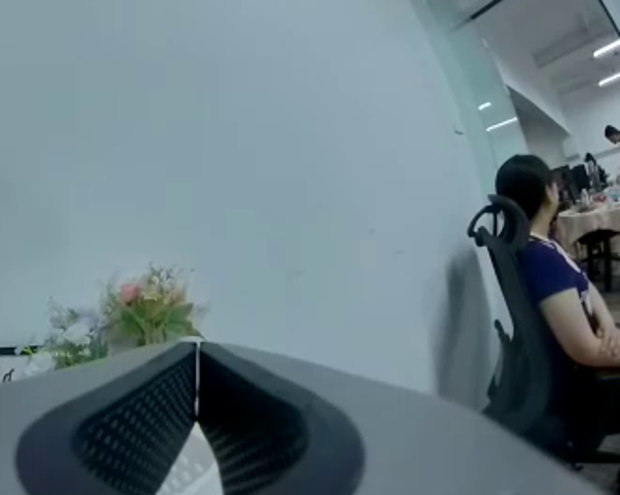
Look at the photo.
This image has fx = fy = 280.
Operator: What is the direct line distance between the surface at x=441, y=109 and the surface at x=107, y=152 in centimeters? Leave out the unit.
Robot: 123.3
Operator: Camera distance of the surface at x=381, y=56 in centimeters? Leave out the unit.
Robot: 91.5
Operator: Range to the surface at x=441, y=109 in centimeters? Leave out the unit.
Robot: 112.2
Operator: Please report the distance between the lens and the surface at x=107, y=152. Report lengths in centimeters. Leave out the unit.
Robot: 39.5
Operator: Give me the depth of the surface at x=155, y=309. Report lengths in centimeters. Leave out the unit.
Robot: 36.5
Operator: At what distance from the camera does the surface at x=25, y=15 appear in centimeters? Leave out the unit.
Robot: 25.7
Operator: For this image, is the surface at x=333, y=19 less than 40 cm away from the camera?
Robot: No.
Operator: Distance of the surface at x=309, y=30 from the lens in centimeters? Leave out the unit.
Robot: 71.7
